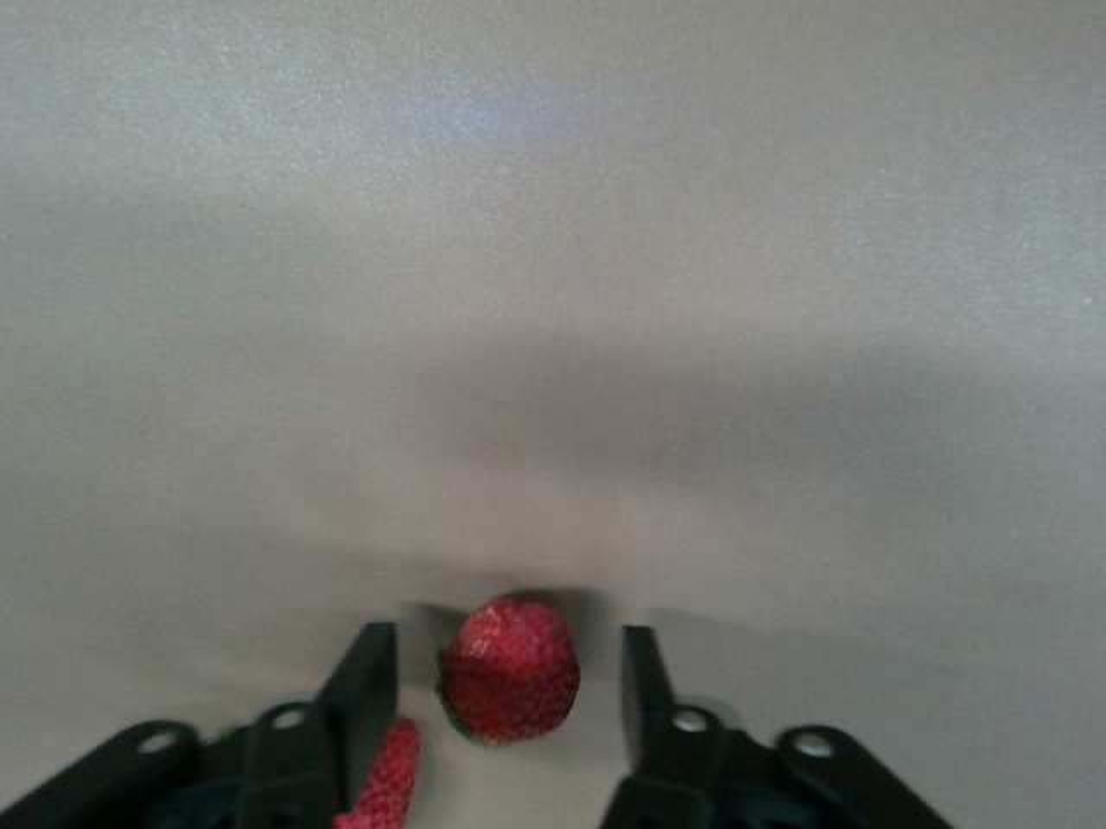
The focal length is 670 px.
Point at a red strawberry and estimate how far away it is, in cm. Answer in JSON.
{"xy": [508, 683], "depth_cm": 14.8}
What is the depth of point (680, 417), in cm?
15.5
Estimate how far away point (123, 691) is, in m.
0.175
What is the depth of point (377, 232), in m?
0.146
